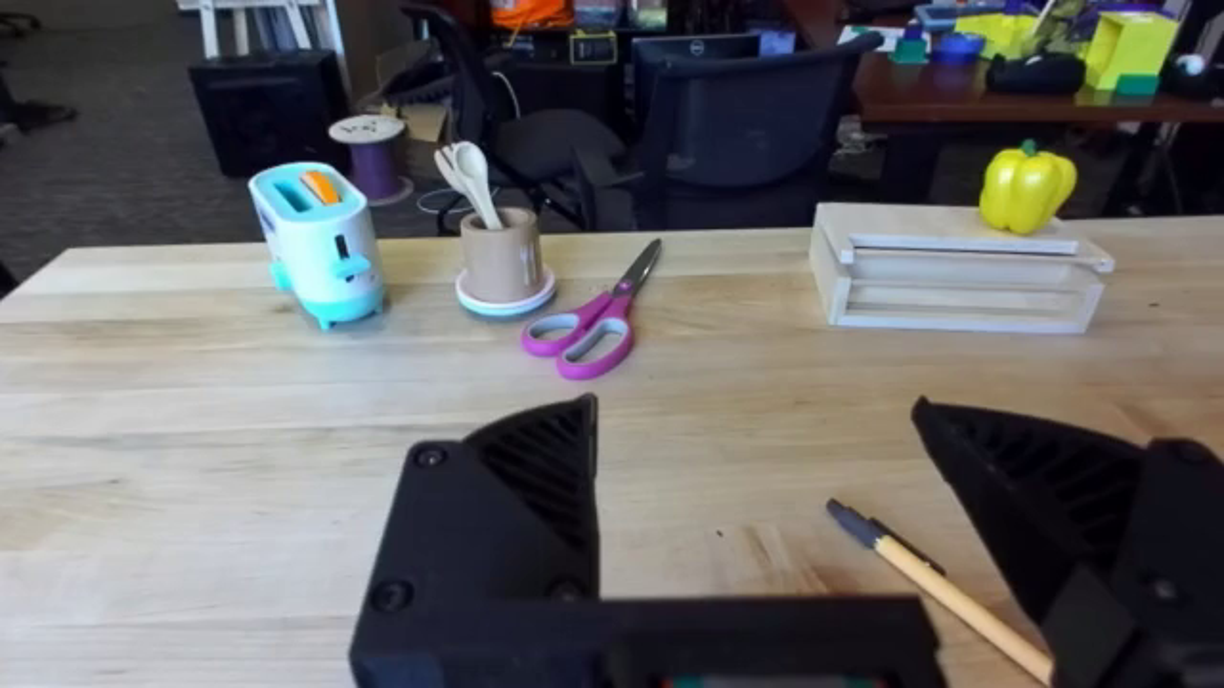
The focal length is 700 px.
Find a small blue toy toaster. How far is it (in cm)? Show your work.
Position in the image: (312, 207)
Endpoints: (272, 255), (372, 229)
Apparent span = sqrt((372 - 272)**2 + (255 - 229)**2) = 103 px
True span ~ 7.0 cm
Distance from the camera = focal length * true span / apparent span = 700 * 7.0 / 103 = 47.6 cm
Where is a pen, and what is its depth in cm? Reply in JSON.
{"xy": [869, 532], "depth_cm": 34.5}
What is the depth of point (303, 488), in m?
0.385
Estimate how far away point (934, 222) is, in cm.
53.1
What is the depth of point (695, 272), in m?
0.551
